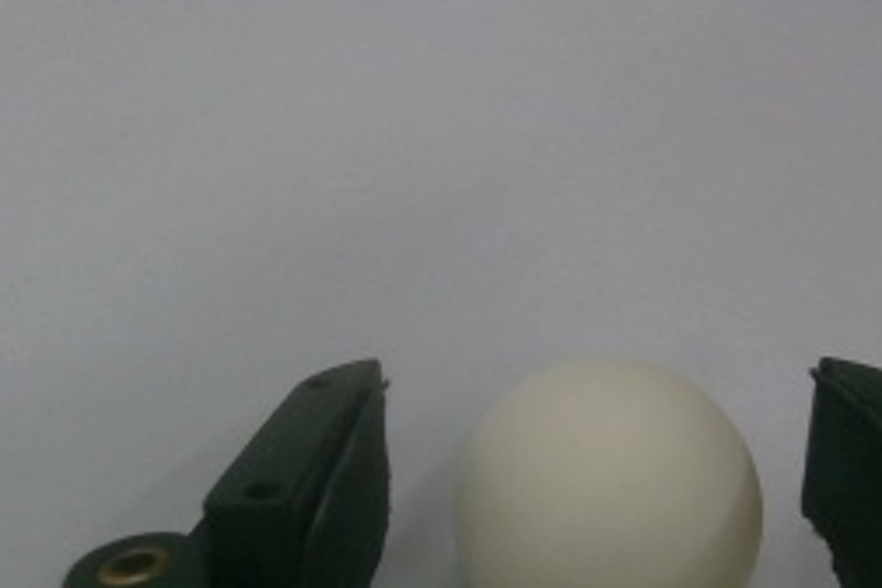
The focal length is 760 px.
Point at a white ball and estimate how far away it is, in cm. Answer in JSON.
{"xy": [607, 505], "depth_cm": 8.3}
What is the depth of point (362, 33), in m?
0.198
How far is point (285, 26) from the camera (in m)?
0.197
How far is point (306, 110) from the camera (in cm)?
17.7
